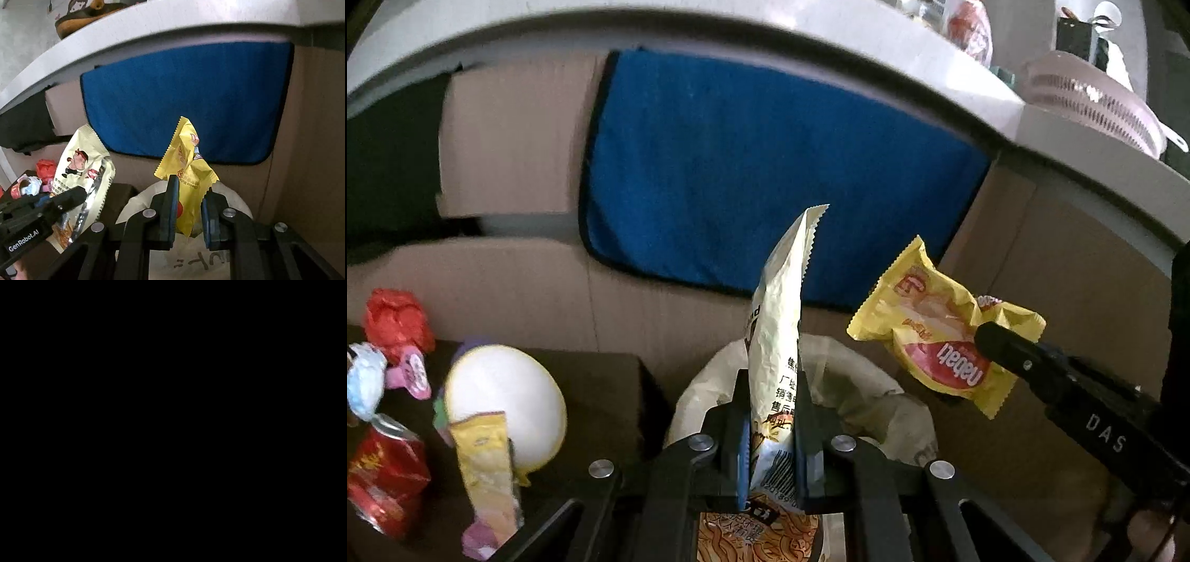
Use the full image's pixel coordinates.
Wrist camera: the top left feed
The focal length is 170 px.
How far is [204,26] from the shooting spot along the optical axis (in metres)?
0.21

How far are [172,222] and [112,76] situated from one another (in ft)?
0.89

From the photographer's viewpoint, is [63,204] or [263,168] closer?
[63,204]

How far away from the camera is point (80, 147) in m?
0.18

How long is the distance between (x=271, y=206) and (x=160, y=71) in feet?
1.30

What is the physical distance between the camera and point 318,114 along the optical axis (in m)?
0.18

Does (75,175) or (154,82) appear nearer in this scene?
(75,175)

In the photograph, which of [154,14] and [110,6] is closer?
[154,14]

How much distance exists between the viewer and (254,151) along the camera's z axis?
27.8cm

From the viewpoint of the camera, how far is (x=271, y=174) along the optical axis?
305 mm

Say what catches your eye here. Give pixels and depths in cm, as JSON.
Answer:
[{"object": "yellow wafer wrapper", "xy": [190, 170], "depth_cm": 11.1}, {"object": "noodle packet", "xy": [85, 170], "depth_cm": 18.0}]

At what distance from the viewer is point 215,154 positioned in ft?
0.99

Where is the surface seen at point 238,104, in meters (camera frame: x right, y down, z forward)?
(0.103, -0.055, 0.245)

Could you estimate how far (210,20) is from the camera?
179 millimetres

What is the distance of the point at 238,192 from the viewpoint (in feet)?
1.13

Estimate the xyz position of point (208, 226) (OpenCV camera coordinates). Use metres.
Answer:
(0.016, 0.040, 0.071)

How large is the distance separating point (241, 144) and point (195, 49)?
17.4cm

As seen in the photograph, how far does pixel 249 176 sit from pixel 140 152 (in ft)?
0.75
